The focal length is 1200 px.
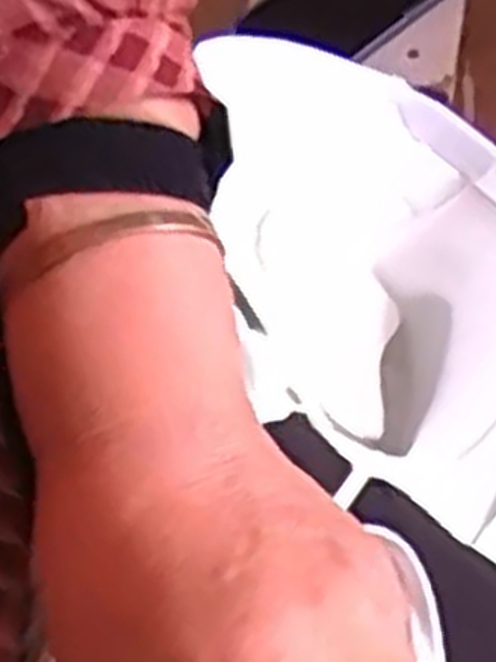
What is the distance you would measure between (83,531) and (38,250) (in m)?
0.075

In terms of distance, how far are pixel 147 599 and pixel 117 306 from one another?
7.8 cm

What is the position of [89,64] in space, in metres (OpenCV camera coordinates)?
(-0.040, -0.069, 0.317)

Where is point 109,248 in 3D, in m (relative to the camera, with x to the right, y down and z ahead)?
(-0.035, -0.021, 0.314)

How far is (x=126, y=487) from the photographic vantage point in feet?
0.974

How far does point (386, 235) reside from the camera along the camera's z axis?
0.577 meters

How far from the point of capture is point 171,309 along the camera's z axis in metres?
0.324

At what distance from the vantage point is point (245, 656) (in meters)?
0.262

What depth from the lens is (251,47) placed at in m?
0.490

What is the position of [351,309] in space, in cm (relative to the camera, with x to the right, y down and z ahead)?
(5.2, -1.1, 59.4)

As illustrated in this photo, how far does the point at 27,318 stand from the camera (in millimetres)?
313

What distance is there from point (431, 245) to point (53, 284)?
0.301m

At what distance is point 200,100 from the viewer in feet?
1.127

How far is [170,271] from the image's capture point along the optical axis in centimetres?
32.4

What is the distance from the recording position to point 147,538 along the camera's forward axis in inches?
11.29
